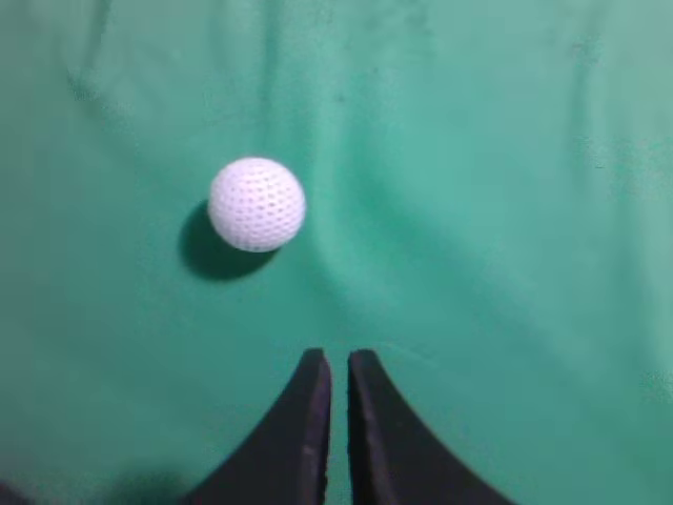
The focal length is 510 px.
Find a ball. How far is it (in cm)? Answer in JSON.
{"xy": [258, 204], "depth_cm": 20.3}
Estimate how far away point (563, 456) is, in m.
0.228
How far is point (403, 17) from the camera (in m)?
0.249
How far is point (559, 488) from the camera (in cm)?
22.7
